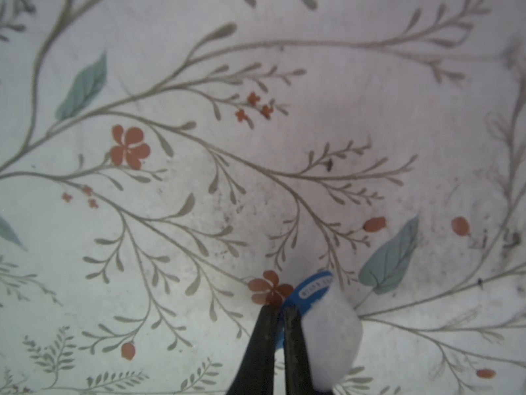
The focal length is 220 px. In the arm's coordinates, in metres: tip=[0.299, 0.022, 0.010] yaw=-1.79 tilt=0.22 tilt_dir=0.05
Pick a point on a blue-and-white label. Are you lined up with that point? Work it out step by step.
Blue-and-white label: pixel (321, 318)
Spot straight below the gripper: (280, 319)
Error right in the picture ~ 0.016 m
Error up in the picture ~ 0.006 m
Picture right, in the arm's axes = (cos(yaw), sin(yaw)) = (cos(-1.79), sin(-1.79)) = (-0.217, -0.976)
Picture up, in the arm's axes = (-sin(yaw), cos(yaw)) = (0.976, -0.217)
Move = error right * picture right + error up * picture up = 0.016 * (-0.217, -0.976) + 0.006 * (0.976, -0.217) = (0.002, -0.017) m
New position = tip + move = (0.299, 0.022) + (0.002, -0.017) = (0.301, 0.005) m
Distance to move = sqrt(0.002**2 + (-0.017)**2) = 0.017 m
Lined up (within 0.02 m)? 0.017 < 0.02, so yes
